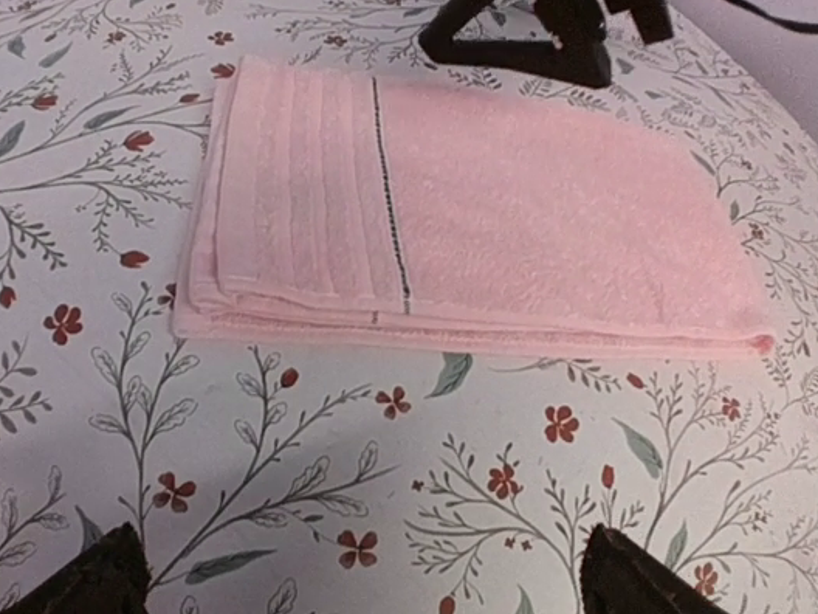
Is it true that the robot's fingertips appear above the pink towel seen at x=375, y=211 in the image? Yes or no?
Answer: No.
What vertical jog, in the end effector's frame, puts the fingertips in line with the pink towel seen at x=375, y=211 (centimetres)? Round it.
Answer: Move 2 centimetres up.
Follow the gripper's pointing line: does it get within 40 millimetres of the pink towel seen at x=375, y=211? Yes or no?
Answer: Yes
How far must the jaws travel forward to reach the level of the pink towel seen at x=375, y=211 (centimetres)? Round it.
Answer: The pink towel seen at x=375, y=211 is 17 centimetres ahead.
